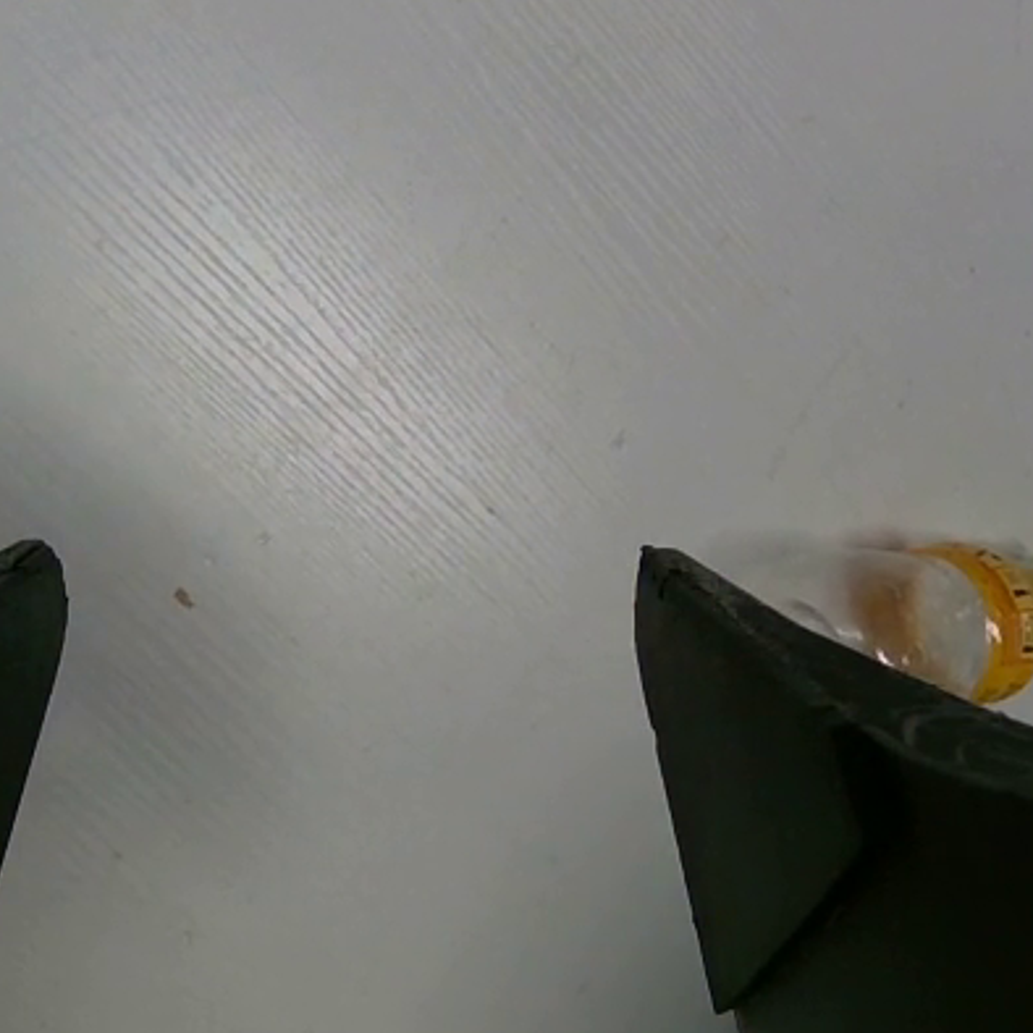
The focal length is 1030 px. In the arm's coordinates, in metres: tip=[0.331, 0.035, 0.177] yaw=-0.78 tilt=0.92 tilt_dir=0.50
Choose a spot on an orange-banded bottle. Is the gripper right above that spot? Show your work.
Orange-banded bottle: at (974, 620)
Going straight down, the gripper lands at: (174, 500)
Error right in the picture: about 0.244 m
Error up in the picture: about -0.041 m
Picture right, in the arm's axes = (cos(yaw), sin(yaw)) = (cos(-0.78), sin(-0.78)) = (0.711, -0.703)
Picture up, in the arm's axes = (-sin(yaw), cos(yaw)) = (0.703, 0.711)
Move = error right * picture right + error up * picture up = 0.244 * (0.711, -0.703) + (-0.041) * (0.703, 0.711) = (0.145, -0.201) m
Goal = tip + move = (0.331, 0.035) + (0.145, -0.201) = (0.476, -0.166) m
Length of the move = sqrt(0.145^2 + (-0.201)^2) = 0.248 m
Lined up (within 0.02 m)? 0.248 >= 0.02, so no
